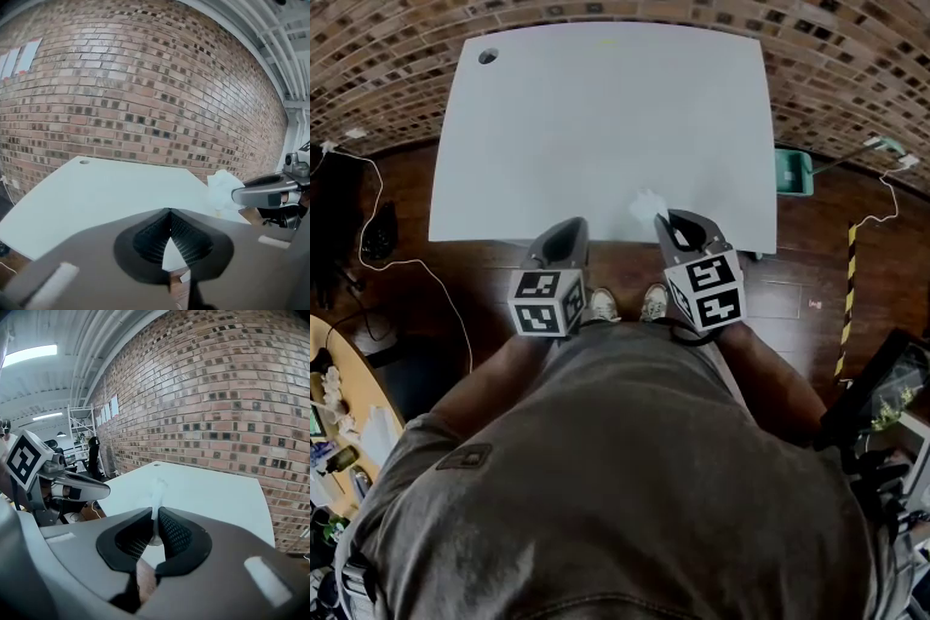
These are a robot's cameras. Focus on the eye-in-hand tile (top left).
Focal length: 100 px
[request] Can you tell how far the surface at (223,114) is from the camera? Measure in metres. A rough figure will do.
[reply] 0.72 m
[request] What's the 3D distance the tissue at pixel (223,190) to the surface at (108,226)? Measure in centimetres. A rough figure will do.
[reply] 17 cm
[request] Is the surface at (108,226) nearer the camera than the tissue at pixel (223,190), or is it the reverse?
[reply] the surface at (108,226)
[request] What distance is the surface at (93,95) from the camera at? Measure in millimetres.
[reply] 519 mm
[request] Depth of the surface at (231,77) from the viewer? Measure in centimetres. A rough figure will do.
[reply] 63 cm
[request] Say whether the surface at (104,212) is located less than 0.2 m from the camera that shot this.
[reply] no
